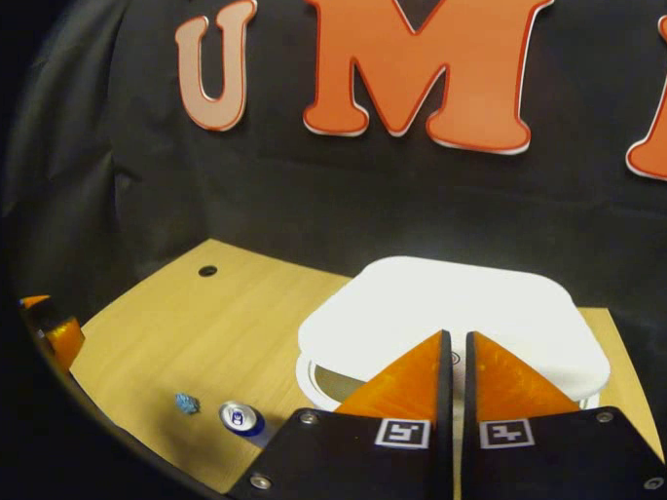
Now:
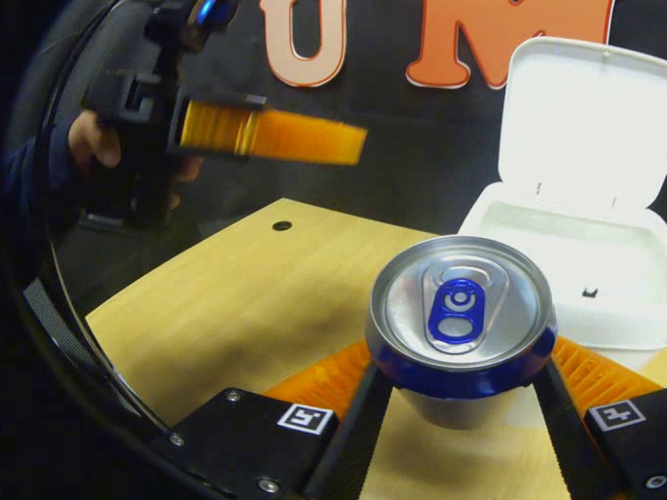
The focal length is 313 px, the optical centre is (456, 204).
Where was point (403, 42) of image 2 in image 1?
[300, 82]
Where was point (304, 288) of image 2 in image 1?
[227, 341]
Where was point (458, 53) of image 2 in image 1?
[354, 95]
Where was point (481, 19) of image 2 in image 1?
[377, 53]
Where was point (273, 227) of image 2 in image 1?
[199, 272]
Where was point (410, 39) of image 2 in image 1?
[307, 79]
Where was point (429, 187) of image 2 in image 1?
[349, 234]
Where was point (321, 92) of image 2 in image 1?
[229, 136]
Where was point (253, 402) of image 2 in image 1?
on the gripper
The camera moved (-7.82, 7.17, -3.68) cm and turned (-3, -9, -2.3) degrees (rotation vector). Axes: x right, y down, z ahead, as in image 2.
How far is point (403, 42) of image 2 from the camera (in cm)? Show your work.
Same point in image 1: (300, 82)
Lens distortion: too large to triangulate
Estimated depth ≈ 47.0 cm
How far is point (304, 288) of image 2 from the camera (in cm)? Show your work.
Same point in image 1: (227, 341)
Lens distortion: too large to triangulate
Estimated depth ≈ 52.4 cm
